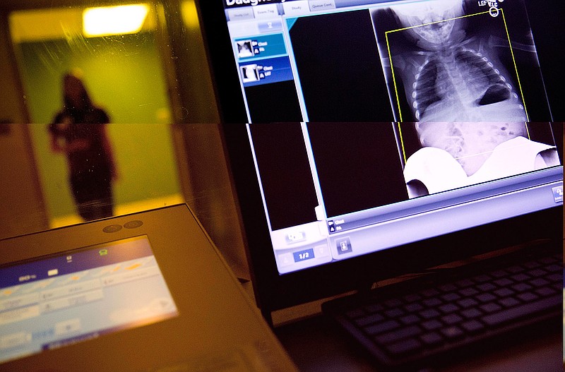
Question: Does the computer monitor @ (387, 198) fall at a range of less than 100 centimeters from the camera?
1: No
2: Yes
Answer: 2

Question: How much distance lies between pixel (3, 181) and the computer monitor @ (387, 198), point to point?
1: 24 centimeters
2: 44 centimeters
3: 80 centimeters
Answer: 2

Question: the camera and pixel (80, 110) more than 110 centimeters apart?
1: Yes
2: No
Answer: 2

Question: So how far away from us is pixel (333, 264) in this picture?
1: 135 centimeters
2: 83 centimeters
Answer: 2

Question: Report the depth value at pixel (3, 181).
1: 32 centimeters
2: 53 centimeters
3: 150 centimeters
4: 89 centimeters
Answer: 4

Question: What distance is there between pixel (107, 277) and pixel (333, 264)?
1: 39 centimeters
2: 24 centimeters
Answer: 2

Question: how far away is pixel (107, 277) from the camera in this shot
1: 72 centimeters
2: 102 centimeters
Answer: 1

